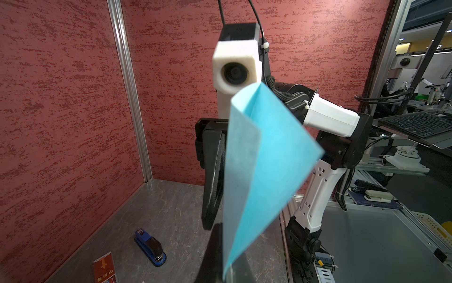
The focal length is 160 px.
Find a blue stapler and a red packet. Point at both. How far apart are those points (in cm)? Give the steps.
Blue stapler: at (148, 243), depth ≈ 53.1 cm
Red packet: at (104, 267), depth ≈ 49.4 cm
Offset in the image plane ≈ 13.0 cm
Depth offset = 53.1 - 49.4 = 3.7 cm
Total distance = √(offset in the image plane² + depth offset²) = √(13.0² + 3.7²) = 13.5 cm
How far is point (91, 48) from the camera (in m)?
0.58
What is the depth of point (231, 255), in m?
0.07
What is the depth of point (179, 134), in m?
0.83
